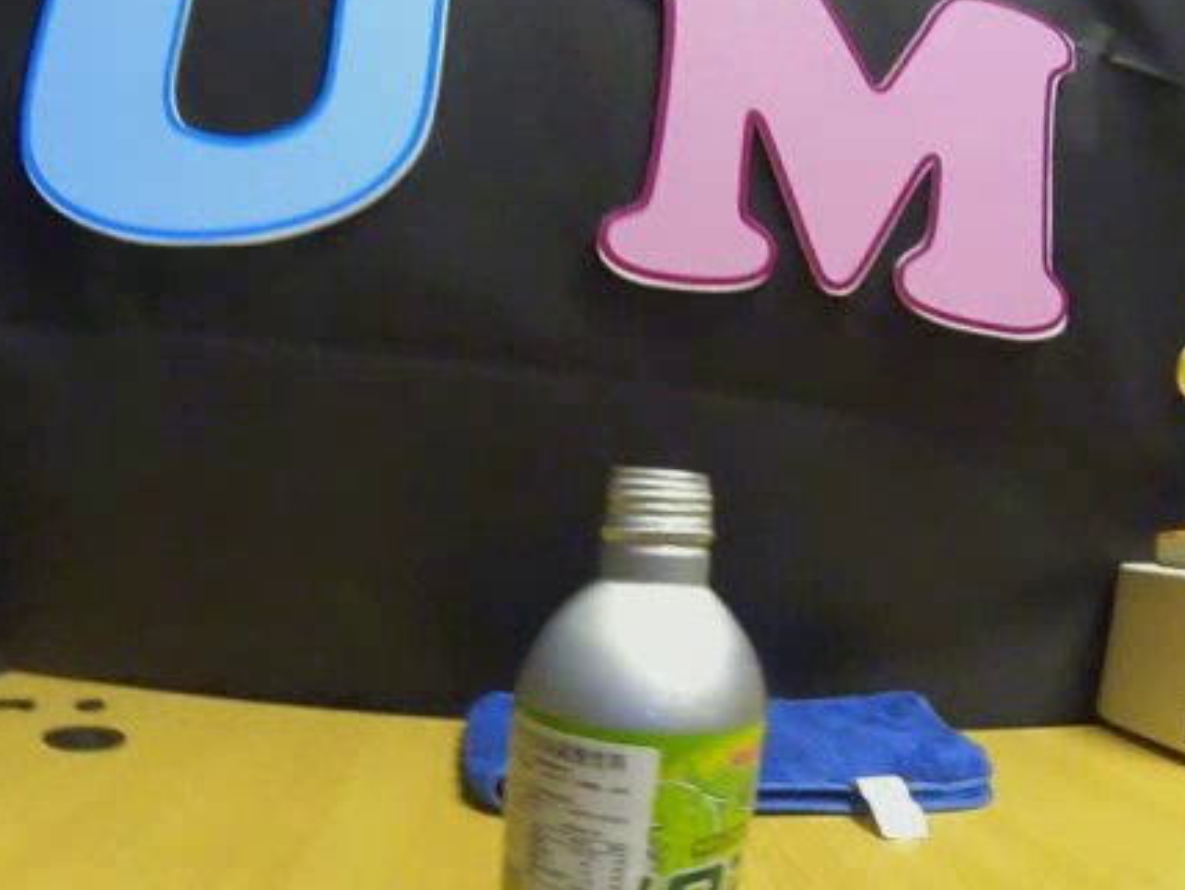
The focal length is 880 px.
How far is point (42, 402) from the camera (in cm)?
54.1
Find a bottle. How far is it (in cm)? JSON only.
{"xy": [631, 789], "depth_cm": 19.0}
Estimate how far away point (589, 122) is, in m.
0.499
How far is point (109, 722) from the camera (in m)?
0.558
